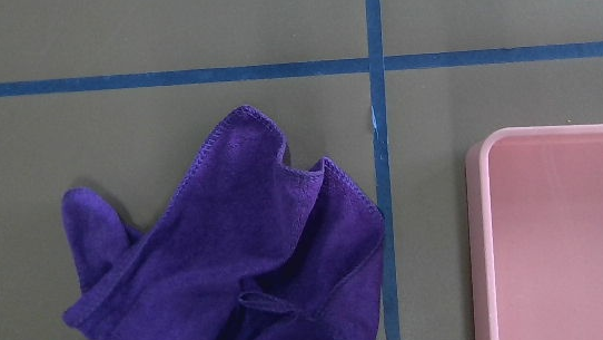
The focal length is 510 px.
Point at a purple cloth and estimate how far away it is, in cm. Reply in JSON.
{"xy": [228, 274], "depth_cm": 33.2}
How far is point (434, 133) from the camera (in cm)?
35.2
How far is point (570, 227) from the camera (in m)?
0.340
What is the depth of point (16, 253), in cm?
36.8
